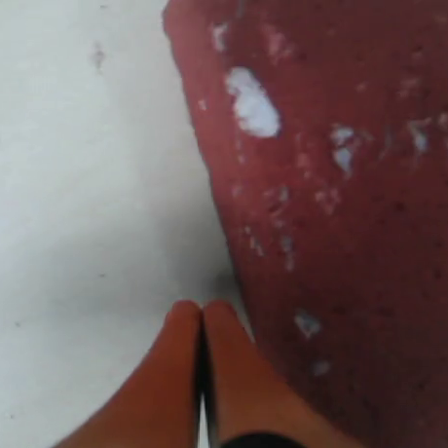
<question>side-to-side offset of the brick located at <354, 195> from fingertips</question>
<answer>right 3.0 centimetres</answer>
